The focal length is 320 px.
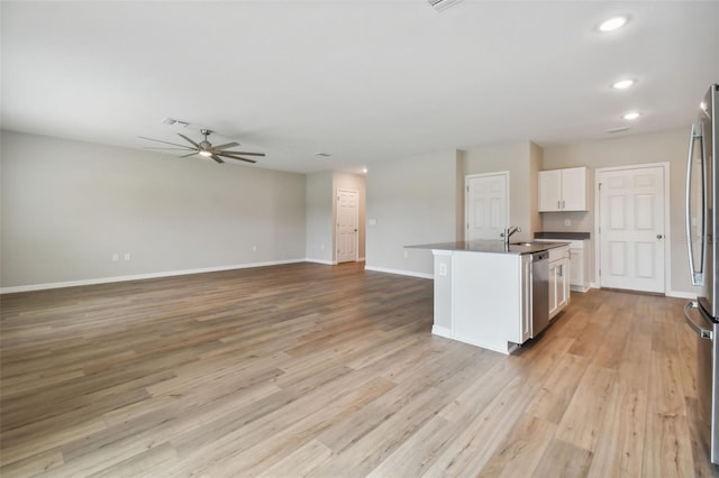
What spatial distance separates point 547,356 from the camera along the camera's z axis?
2762 millimetres

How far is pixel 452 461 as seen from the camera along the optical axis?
1.54 m

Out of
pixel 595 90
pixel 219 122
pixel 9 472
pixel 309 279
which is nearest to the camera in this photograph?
pixel 9 472

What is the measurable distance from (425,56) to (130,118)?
4.17m

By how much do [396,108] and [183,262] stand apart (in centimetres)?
588

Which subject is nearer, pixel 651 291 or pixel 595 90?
pixel 595 90

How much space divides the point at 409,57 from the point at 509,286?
7.31 feet

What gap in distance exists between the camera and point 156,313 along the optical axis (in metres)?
4.09

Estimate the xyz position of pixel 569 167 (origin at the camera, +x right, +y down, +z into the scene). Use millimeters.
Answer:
(3824, -1302, 5773)

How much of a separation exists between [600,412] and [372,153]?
18.5 ft

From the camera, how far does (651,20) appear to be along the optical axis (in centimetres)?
230

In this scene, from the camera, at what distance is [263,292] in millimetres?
5352

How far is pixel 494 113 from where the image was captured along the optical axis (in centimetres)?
422

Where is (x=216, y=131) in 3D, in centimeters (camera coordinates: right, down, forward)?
(-233, -174, 514)

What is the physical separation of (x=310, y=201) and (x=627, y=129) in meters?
7.28

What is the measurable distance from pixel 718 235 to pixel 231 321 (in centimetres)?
406

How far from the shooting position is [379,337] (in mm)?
3225

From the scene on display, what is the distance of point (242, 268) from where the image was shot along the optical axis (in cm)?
808

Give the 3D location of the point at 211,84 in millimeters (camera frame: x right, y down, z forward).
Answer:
(-1575, -1647, 3373)

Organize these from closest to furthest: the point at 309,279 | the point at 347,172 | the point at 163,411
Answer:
the point at 163,411, the point at 309,279, the point at 347,172

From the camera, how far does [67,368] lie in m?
2.58

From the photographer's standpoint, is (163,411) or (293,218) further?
(293,218)

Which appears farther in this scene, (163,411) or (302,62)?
(302,62)
